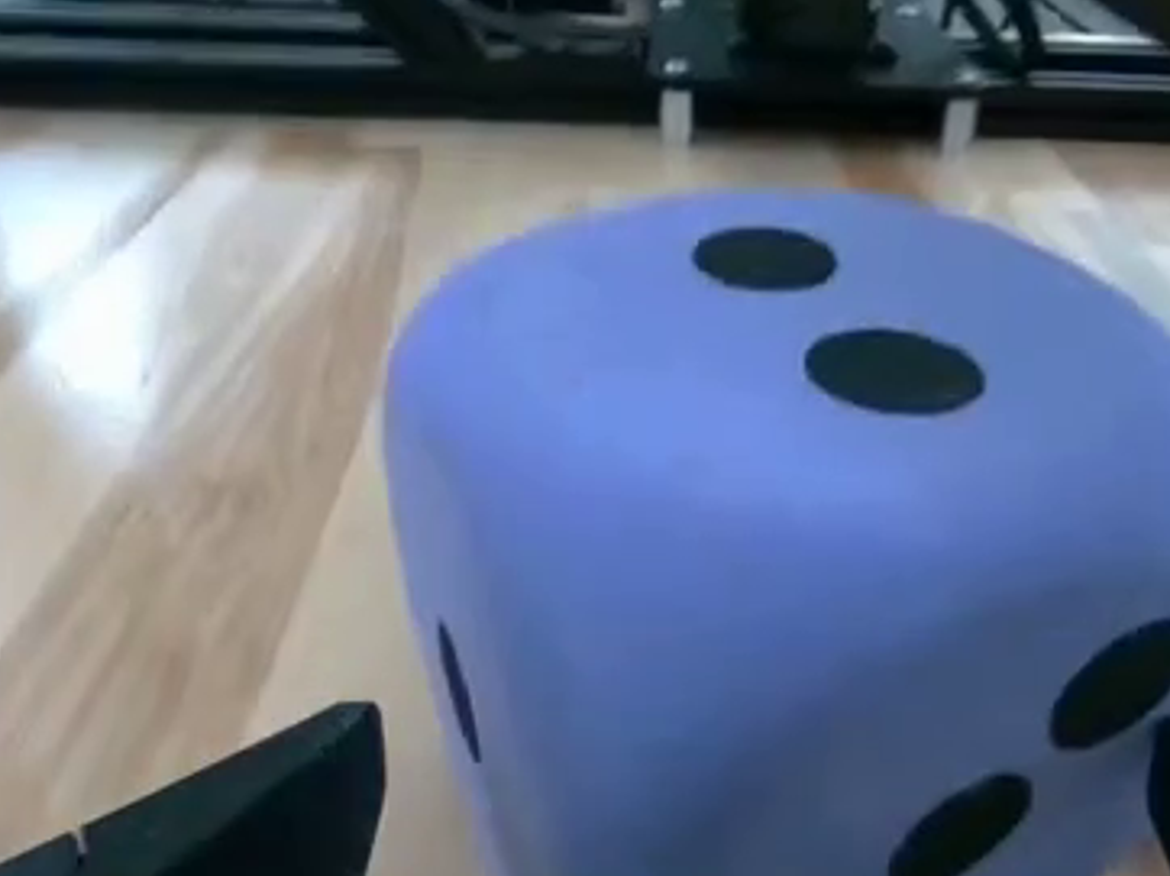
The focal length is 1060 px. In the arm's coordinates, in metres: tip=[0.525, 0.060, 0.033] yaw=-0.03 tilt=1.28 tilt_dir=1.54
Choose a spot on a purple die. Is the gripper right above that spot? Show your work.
Purple die: at (803, 602)
Spot straight below the gripper: (776, 754)
Error right in the image: about -0.001 m
Error up in the image: about -0.014 m, after correcting for the viewing angle (in raw pixels, the point is above the landing spot)
Image right, in the arm's axes = (cos(yaw), sin(yaw)) = (cos(-0.03), sin(-0.03)) = (1.000, -0.030)
Image up, in the arm's axes = (-sin(yaw), cos(yaw)) = (0.030, 1.000)
Move = error right * image right + error up * image up = -0.001 * (1.000, -0.030) + (-0.014) * (0.030, 1.000) = (-0.001, -0.014) m
Goal = tip + move = (0.525, 0.060) + (-0.001, -0.014) = (0.524, 0.046) m
Distance to move = sqrt((-0.001)^2 + (-0.014)^2) = 0.014 m
Lined up (within 0.02 m)? 0.014 < 0.02, so yes
